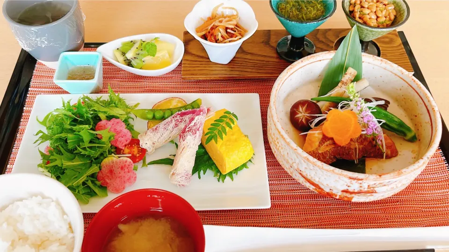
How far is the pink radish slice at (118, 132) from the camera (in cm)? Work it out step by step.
Edge pixels: (102, 120), (128, 143)
Real size: about 3.7 cm
Size in pixels = sqrt((128 - 102)^2 + (143 - 120)^2) = 35 px
Focal length: about 370 px
Distance from the camera = focal length * real size / size in pixels = 370 * 3.7 / 35 = 39.1 cm
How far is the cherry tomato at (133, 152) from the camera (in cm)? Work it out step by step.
Edge pixels: (117, 154), (139, 140)
Real size: about 2.8 cm
Size in pixels = sqrt((139 - 117)^2 + (154 - 140)^2) = 26 px
Distance from the camera = focal length * real size / size in pixels = 370 * 2.8 / 26 = 39.8 cm
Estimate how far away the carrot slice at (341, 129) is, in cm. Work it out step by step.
Edge pixels: (321, 128), (361, 128)
Real size: about 3.8 cm
Size in pixels = 361 - 321 = 40 px
Distance from the camera = focal length * real size / size in pixels = 370 * 3.8 / 40 = 35.1 cm
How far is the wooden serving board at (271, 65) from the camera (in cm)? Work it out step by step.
Edge pixels: (182, 56), (405, 51)
Real size: about 29.1 cm
Size in pixels = sqrt((405 - 182)^2 + (56 - 51)^2) = 223 px
Distance from the camera = focal length * real size / size in pixels = 370 * 29.1 / 223 = 48.3 cm
